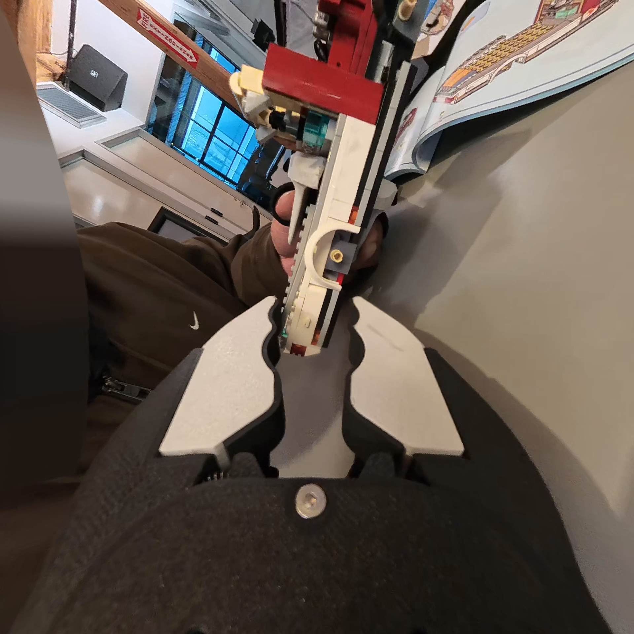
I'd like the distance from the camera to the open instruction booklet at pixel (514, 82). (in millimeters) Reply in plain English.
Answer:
Along the camera's viewing axis, the open instruction booklet at pixel (514, 82) is 176 millimeters out.
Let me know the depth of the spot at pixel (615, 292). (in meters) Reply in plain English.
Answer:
In this image, the depth of the spot at pixel (615, 292) is roughly 0.104 meters.
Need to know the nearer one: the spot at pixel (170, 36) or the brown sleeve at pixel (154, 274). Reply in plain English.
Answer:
Depth-wise, of the spot at pixel (170, 36) and the brown sleeve at pixel (154, 274), the nearer is the brown sleeve at pixel (154, 274).
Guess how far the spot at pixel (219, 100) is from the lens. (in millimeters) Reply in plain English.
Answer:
The distance from the camera to the spot at pixel (219, 100) is 4288 millimeters.
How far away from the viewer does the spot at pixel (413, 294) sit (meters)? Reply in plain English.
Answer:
The distance from the camera to the spot at pixel (413, 294) is 0.196 meters.
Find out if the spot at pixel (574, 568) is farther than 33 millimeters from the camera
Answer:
yes
